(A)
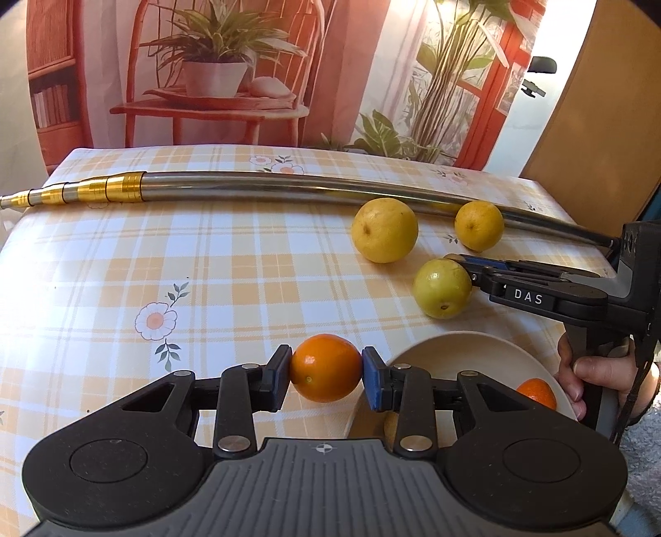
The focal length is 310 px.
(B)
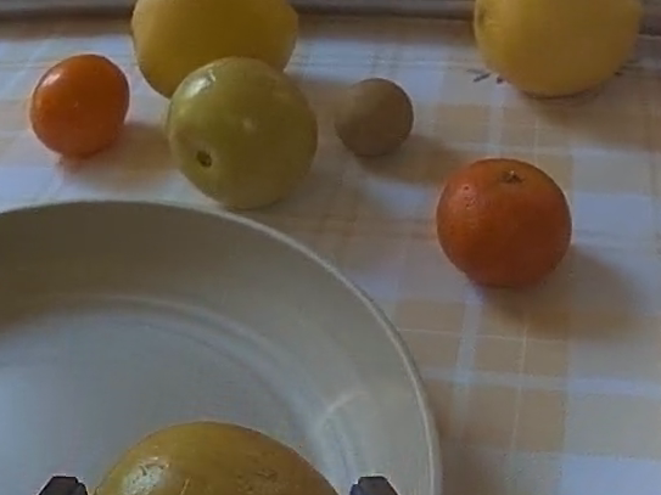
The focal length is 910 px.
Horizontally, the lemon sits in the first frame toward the right.
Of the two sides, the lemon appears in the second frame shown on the right.
